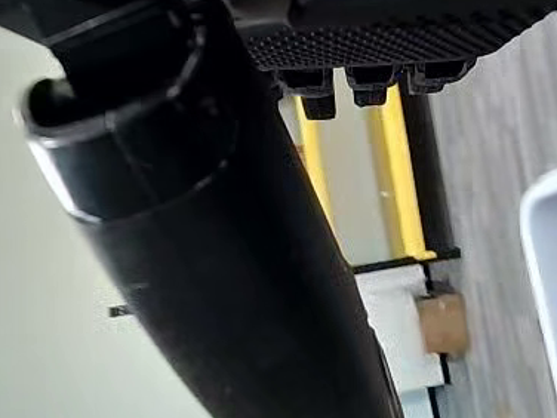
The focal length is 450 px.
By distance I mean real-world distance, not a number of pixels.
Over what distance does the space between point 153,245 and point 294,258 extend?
2.1 cm

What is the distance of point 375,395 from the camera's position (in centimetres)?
9.0

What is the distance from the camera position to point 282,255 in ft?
0.229

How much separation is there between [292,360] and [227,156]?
1.49 inches

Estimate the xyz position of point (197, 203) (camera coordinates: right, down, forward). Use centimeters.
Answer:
(-1.1, -0.1, 6.2)

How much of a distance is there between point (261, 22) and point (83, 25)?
0.074 ft

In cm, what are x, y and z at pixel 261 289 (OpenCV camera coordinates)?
(-0.2, 1.2, 7.0)

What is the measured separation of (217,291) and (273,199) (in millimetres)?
16

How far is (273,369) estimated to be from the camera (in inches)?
3.04

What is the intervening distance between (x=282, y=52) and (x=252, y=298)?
1.66 inches

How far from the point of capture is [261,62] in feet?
0.275

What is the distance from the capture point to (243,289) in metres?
0.069

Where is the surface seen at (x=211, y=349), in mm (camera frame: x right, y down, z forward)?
(-11, 23, 75)

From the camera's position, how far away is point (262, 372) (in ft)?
0.253

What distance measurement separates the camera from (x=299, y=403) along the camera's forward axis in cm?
8.2

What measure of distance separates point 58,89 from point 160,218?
21mm

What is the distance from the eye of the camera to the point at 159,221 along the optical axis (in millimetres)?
63

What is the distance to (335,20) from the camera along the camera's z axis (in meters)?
0.061
